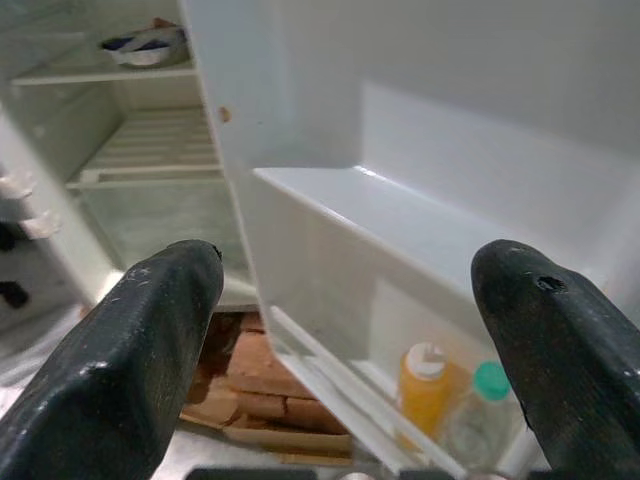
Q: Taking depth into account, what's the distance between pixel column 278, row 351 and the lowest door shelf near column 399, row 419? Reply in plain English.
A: distance from pixel column 278, row 351 to the lowest door shelf near column 399, row 419 is roughly 22.5cm
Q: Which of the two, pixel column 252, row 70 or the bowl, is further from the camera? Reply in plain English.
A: Of pixel column 252, row 70 and the bowl, the more remote from the camera is the bowl.
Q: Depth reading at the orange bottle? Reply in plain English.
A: The camera's distance to the orange bottle comes out to 40.6cm.
